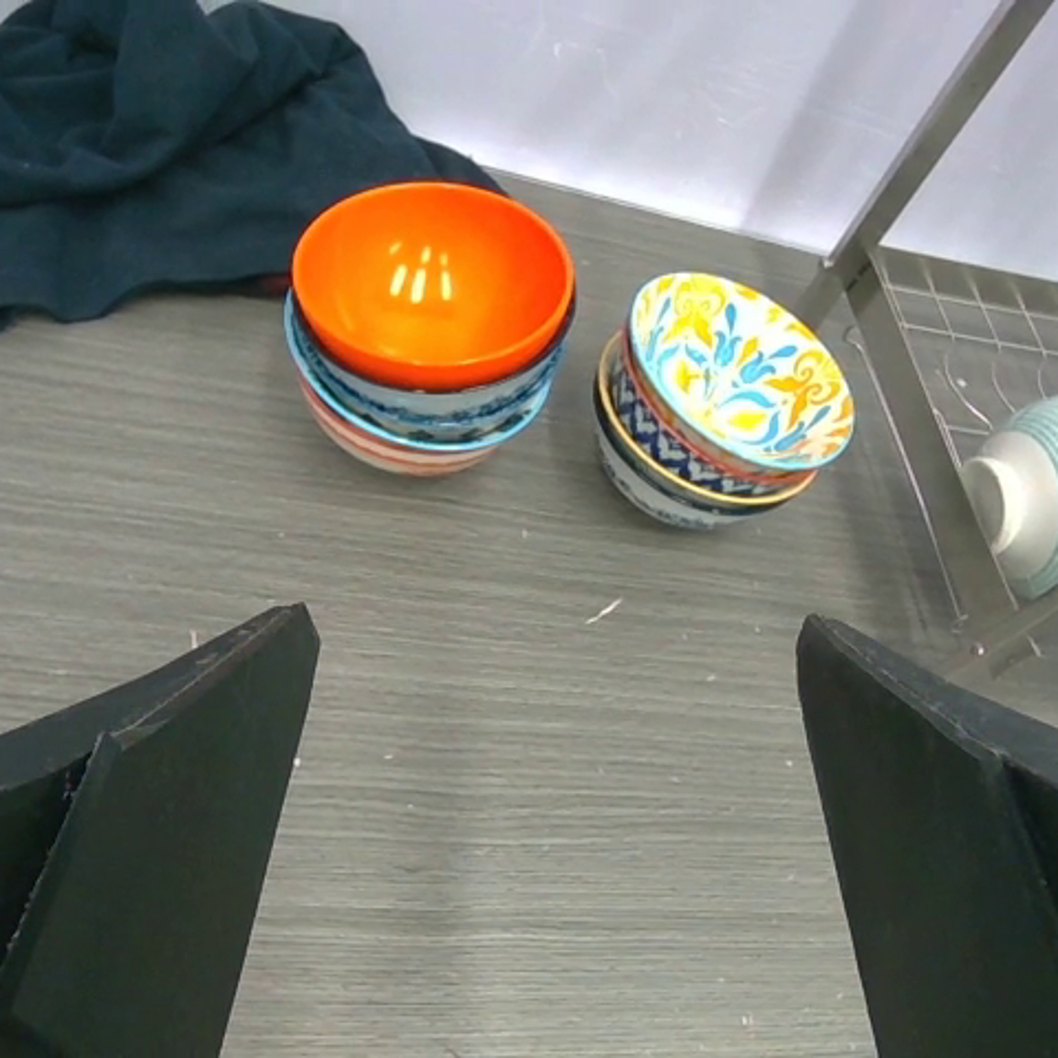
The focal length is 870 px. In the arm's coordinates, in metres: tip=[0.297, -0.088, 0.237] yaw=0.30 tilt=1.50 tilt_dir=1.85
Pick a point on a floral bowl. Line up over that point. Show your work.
Floral bowl: pixel (746, 380)
Going straight down, the gripper lands at: (386, 906)
Error right in the picture ~ 0.149 m
Error up in the picture ~ 0.258 m
Picture right, in the arm's axes = (cos(yaw), sin(yaw)) = (cos(0.30), sin(0.30)) = (0.955, 0.296)
Picture up, in the arm's axes = (-sin(yaw), cos(yaw)) = (-0.296, 0.955)
Move = error right * picture right + error up * picture up = 0.149 * (0.955, 0.296) + 0.258 * (-0.296, 0.955) = (0.066, 0.290) m
New position = tip + move = (0.297, -0.088) + (0.066, 0.290) = (0.363, 0.202) m
Length of the move = sqrt(0.066**2 + 0.290**2) = 0.297 m
Lined up before the move (within 0.02 m)? 0.297 >= 0.02, so no
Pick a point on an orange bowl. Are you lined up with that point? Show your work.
Orange bowl: pixel (437, 287)
Going straight down, the gripper lands at: (386, 906)
Error right in the picture ~ -0.019 m (as if seen from straight overhead; perspective puts the point's pixel right of the landing spot)
Error up in the picture ~ 0.232 m
Picture right, in the arm's axes = (cos(yaw), sin(yaw)) = (cos(0.30), sin(0.30)) = (0.955, 0.296)
Picture up, in the arm's axes = (-sin(yaw), cos(yaw)) = (-0.296, 0.955)
Move = error right * picture right + error up * picture up = -0.019 * (0.955, 0.296) + 0.232 * (-0.296, 0.955) = (-0.087, 0.216) m
New position = tip + move = (0.297, -0.088) + (-0.087, 0.216) = (0.210, 0.128) m
Length of the move = sqrt((-0.087)**2 + 0.216**2) = 0.233 m
Lined up (within 0.02 m)? 0.233 >= 0.02, so no
